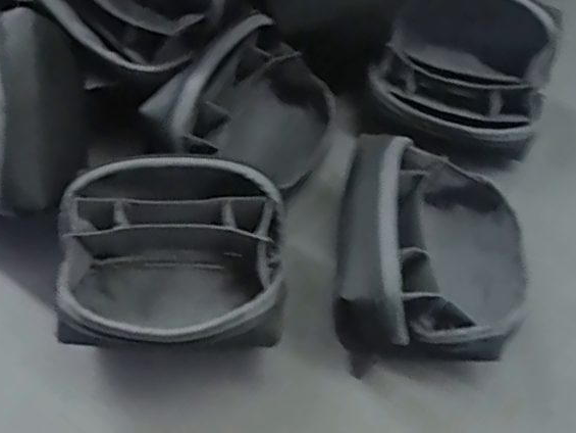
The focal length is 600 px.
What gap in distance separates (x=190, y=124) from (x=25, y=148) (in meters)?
0.128

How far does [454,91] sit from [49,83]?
366 millimetres

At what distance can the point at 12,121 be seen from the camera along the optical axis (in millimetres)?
459

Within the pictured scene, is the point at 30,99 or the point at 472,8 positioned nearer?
the point at 30,99

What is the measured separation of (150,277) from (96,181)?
8.5 centimetres

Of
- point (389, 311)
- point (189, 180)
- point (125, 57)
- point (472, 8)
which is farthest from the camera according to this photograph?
point (472, 8)

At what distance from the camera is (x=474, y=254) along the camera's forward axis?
0.516m

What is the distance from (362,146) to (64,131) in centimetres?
25.1

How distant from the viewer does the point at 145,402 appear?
0.476 meters

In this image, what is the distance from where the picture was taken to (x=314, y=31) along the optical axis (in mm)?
572

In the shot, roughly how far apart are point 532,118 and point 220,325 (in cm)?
35.1

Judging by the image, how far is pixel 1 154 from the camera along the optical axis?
46.2 cm

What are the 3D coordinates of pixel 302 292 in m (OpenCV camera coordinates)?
(0.012, 0.063, 0.501)

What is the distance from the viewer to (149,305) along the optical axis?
48.3 centimetres

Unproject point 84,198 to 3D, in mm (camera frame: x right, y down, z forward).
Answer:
(-155, -14, 465)

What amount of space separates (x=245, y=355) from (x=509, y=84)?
1.125ft

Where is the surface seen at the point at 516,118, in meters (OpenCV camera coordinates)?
(0.215, -0.092, 0.562)

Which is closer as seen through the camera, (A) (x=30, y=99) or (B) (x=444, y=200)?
(A) (x=30, y=99)

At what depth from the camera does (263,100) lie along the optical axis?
0.619 m

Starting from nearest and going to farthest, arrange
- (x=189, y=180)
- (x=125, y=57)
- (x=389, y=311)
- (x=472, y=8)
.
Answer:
1. (x=389, y=311)
2. (x=189, y=180)
3. (x=125, y=57)
4. (x=472, y=8)

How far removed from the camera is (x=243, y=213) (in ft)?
1.545

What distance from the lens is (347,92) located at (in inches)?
25.44

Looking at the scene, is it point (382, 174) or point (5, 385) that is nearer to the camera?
point (382, 174)
